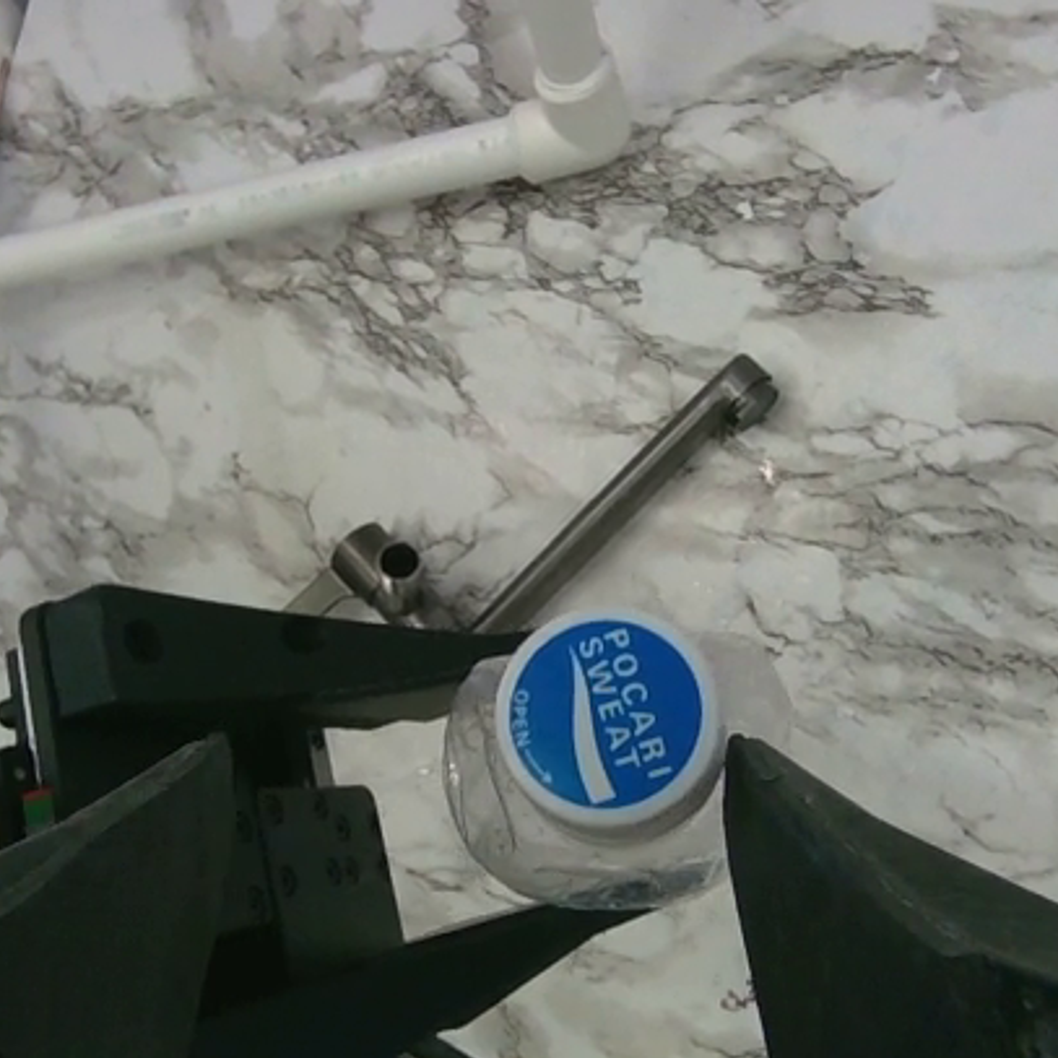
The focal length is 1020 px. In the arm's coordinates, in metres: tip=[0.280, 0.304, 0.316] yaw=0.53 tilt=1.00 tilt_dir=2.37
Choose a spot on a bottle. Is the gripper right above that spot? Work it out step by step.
Bottle: pixel (586, 739)
Going straight down, the gripper lands at: (785, 723)
Offset right in the picture ≈ 0.021 m (measured in the arm's xy plane; from this camera angle, the point appears left of the landing spot)
Offset up in the picture ≈ 0.004 m
Picture right, in the arm's axes = (cos(yaw), sin(yaw)) = (cos(0.53), sin(0.53)) = (0.863, 0.506)
Picture up, in the arm's axes = (-sin(yaw), cos(yaw)) = (-0.506, 0.863)
Move = offset right × picture right + offset up × picture up = 0.021 × (0.863, 0.506) + 0.004 × (-0.506, 0.863) = (0.016, 0.014) m
Goal = tip + move = (0.280, 0.304) + (0.016, 0.014) = (0.296, 0.318) m
Length of the move = √(0.016² + 0.014²) = 0.021 m
Lined up (within 0.02 m)? 0.021 ≥ 0.02, so no
